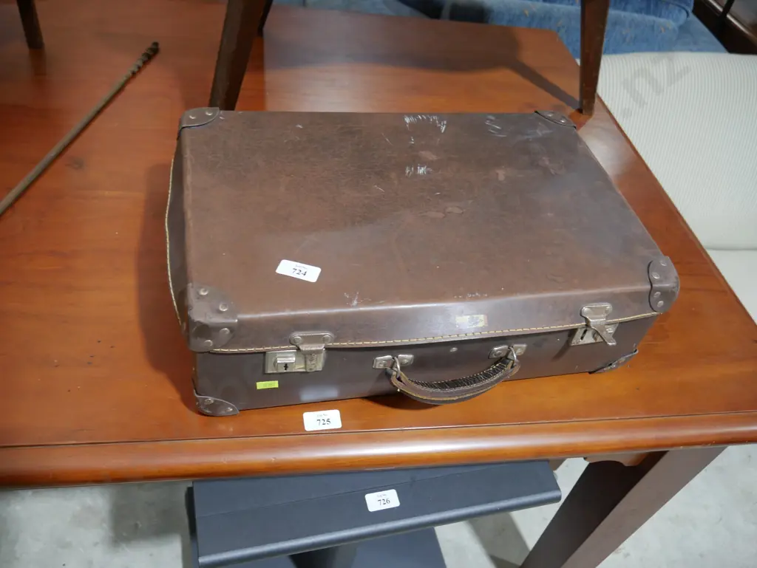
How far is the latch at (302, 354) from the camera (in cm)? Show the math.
Edges: (265, 354), (325, 351)
Actual span ≈ 5.7 cm
Apparent span = √((325 − 265)² + (354 − 351)²) = 60 px
Focal length ≈ 610 px
Distance from the camera = focal length × actual span / apparent span = 610 × 5.7 / 60 = 58.0 cm
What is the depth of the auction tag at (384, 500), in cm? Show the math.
Edges: (366, 503), (398, 497)
Actual span ≈ 3.9 cm
Apparent span = √((398 − 366)² + (503 − 497)²) = 33 px
Distance from the camera = focal length × actual span / apparent span = 610 × 3.9 / 33 = 72.1 cm
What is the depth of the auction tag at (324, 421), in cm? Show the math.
Edges: (303, 422), (341, 419)
Actual span ≈ 4.0 cm
Apparent span = √((341 − 303)² + (422 − 419)²) = 38 px
Distance from the camera = focal length × actual span / apparent span = 610 × 4.0 / 38 = 64.2 cm
